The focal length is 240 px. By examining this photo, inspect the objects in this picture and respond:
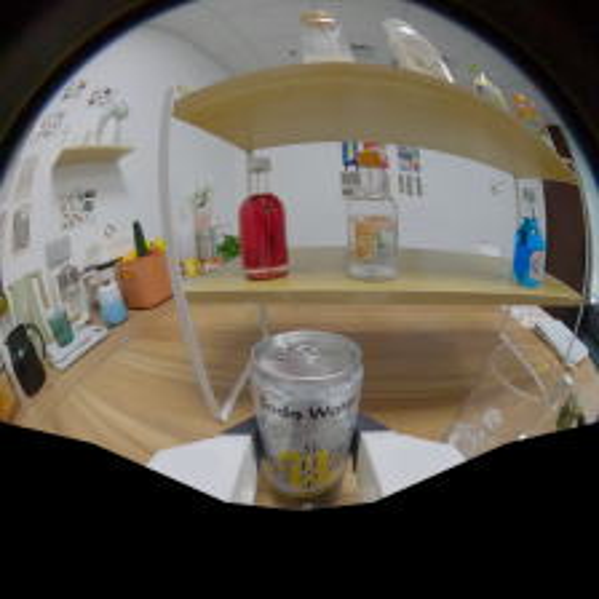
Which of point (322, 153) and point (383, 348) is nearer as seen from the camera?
point (383, 348)

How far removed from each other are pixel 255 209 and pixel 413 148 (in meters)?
2.06

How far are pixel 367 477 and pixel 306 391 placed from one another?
48mm

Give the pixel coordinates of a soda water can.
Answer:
(306, 413)

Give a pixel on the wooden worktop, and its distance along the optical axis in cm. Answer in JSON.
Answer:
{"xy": [127, 389], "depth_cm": 26.4}

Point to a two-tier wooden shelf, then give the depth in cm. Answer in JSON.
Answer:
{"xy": [394, 287], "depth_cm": 15.0}

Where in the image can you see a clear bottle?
(324, 36)

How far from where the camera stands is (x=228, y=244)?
4.225 feet

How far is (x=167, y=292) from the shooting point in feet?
2.04

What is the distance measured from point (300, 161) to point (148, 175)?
1260 mm

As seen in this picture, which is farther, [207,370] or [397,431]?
[207,370]

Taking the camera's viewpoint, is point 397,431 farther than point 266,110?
Yes

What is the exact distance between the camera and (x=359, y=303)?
0.503ft

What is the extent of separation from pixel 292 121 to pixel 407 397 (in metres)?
0.34

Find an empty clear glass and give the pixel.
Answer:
[512,394]

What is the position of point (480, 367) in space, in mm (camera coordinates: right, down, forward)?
(278, 103, 268)

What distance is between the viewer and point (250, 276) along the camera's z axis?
7.23 inches

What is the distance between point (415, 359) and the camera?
317 millimetres

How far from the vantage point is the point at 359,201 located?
150 millimetres

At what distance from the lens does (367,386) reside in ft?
0.91

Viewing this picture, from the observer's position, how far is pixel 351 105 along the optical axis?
5.89 inches

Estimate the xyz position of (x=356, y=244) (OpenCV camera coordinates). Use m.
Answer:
(0.041, -0.040, 0.159)

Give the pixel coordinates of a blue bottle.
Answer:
(530, 255)
